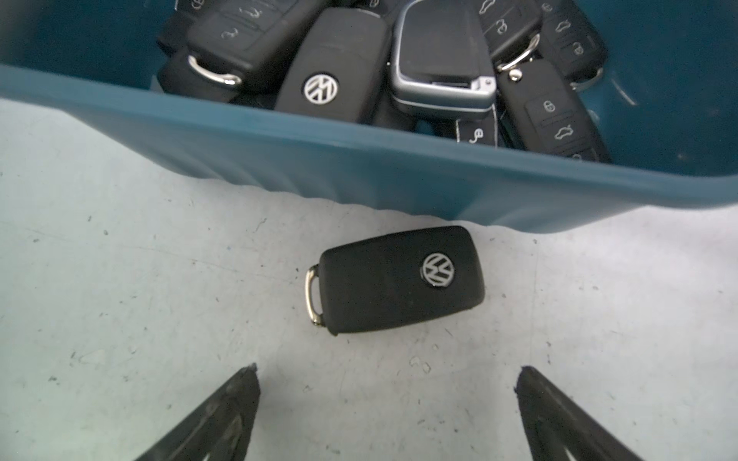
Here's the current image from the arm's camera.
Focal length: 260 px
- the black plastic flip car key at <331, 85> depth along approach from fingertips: 1.5 in
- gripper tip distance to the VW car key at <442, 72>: 4.1 in
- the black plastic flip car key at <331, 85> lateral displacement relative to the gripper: 0.6 in left
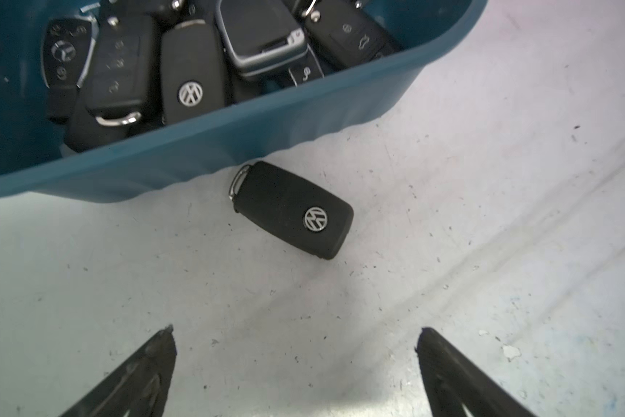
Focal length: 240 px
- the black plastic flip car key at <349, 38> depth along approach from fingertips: 3.9 in
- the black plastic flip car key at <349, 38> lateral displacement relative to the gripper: 1.5 in right
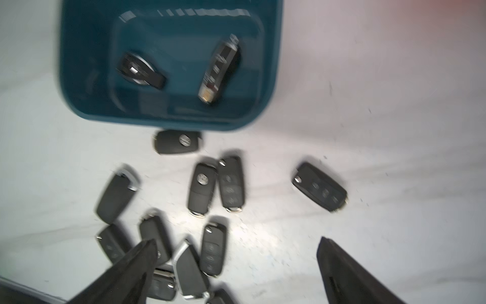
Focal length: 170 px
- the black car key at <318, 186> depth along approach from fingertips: 4.1 in
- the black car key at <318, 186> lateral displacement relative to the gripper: 3.7 in right
